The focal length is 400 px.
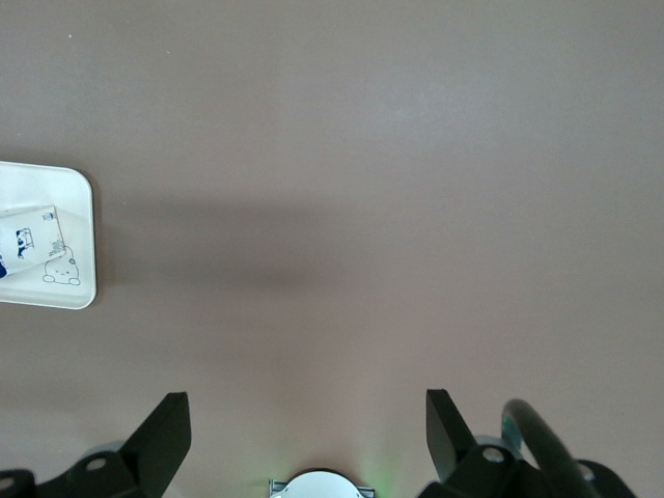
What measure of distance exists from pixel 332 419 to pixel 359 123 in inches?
18.56

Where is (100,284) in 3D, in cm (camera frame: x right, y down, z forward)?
(-36.8, 5.4, 62.5)

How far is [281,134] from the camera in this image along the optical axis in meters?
0.559

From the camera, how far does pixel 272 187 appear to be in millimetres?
577

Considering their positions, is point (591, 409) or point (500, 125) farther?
point (591, 409)

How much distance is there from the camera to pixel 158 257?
610 mm

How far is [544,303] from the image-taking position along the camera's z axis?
0.603 m

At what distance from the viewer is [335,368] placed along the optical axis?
64.3 centimetres

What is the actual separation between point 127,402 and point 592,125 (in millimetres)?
833

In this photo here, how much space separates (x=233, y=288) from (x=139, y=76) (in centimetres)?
32.7

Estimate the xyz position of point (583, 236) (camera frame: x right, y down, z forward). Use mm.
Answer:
(360, -21, 575)

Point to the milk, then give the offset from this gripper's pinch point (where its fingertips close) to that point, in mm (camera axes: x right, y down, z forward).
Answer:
(32,241), offset (-407, -73, 387)

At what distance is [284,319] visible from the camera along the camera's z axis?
626 mm

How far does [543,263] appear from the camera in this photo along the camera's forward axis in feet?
1.928

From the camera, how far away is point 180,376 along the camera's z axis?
25.93 inches

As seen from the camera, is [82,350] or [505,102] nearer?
[505,102]

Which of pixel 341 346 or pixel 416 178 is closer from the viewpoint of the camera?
pixel 416 178

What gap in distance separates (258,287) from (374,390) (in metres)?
0.250
